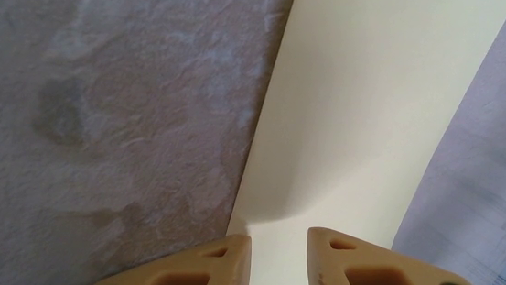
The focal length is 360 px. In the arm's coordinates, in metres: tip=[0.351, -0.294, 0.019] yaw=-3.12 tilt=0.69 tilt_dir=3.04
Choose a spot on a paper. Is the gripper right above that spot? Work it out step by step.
Paper: pixel (393, 61)
Where the gripper would land: (264, 235)
Error right in the picture ≈ 0.044 m
Error up in the picture ≈ 0.039 m
Picture right, in the arm's axes = (cos(yaw), sin(yaw)) = (cos(-3.12), sin(-3.12)) = (-1.000, -0.022)
Picture up, in the arm's axes = (-sin(yaw), cos(yaw)) = (0.022, -1.000)
Move = error right × picture right + error up × picture up = 0.044 × (-1.000, -0.022) + 0.039 × (0.022, -1.000) = (-0.043, -0.040) m
Goal = tip + move = (0.351, -0.294) + (-0.043, -0.040) = (0.308, -0.334) m
Distance to move = √((-0.043)² + (-0.040)²) = 0.059 m
Lined up (within 0.02 m)? 0.059 ≥ 0.02, so no
